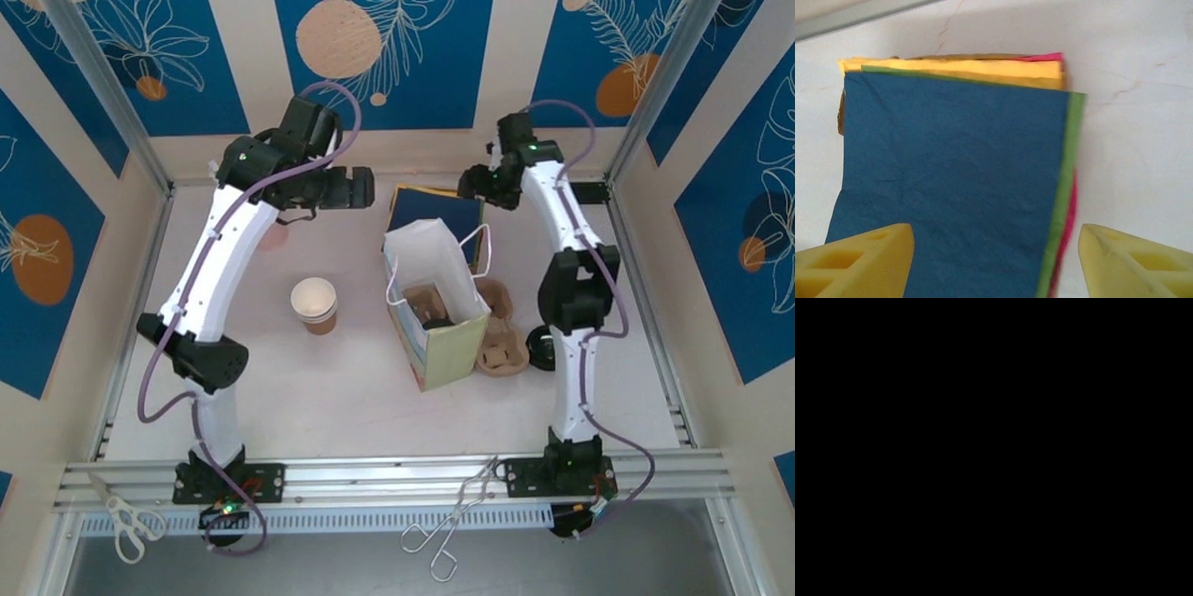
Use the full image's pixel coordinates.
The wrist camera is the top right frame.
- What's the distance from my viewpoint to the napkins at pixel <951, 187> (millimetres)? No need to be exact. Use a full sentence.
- Looking through the camera, the napkins at pixel <951, 187> is about 192 millimeters away.
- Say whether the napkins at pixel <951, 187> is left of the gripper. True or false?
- true
